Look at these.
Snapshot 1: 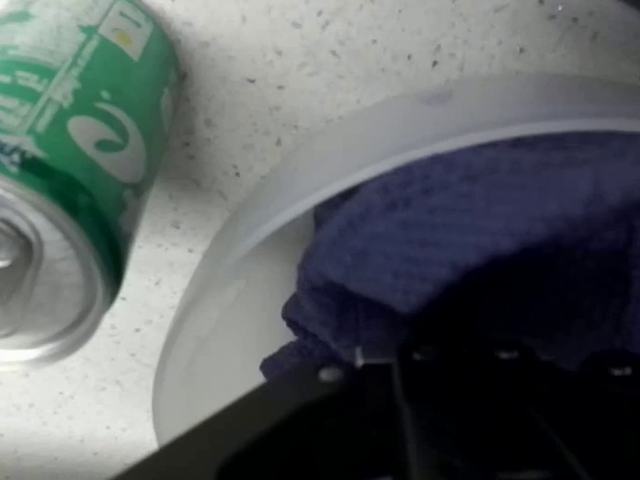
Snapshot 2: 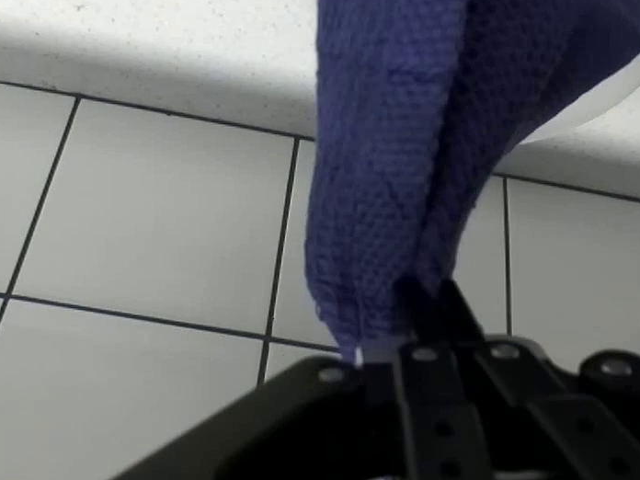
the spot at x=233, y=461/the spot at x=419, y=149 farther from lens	the spot at x=419, y=149
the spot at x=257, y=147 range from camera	63.1cm
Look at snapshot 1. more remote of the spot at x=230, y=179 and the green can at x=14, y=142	the spot at x=230, y=179
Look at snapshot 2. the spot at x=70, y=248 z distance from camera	56.8cm
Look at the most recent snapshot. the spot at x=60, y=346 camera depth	53.9cm
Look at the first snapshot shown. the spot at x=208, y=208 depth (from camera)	24.6cm
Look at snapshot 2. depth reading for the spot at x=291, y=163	63.3cm
